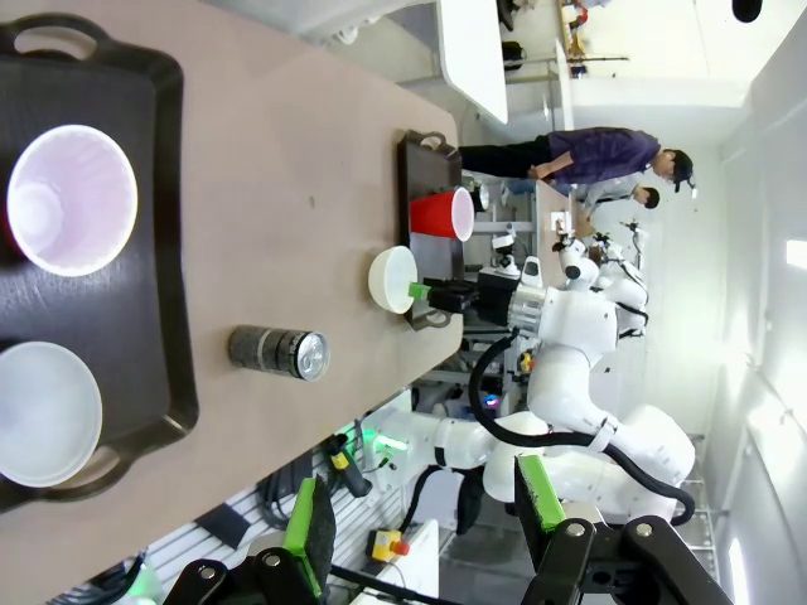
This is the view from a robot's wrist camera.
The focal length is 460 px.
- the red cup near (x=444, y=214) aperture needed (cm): 9.1
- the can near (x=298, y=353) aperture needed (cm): 5.1
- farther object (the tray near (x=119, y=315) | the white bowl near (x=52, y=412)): tray
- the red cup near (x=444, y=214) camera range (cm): 94.0
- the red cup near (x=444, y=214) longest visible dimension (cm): 14.1
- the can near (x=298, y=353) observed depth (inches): 19.7
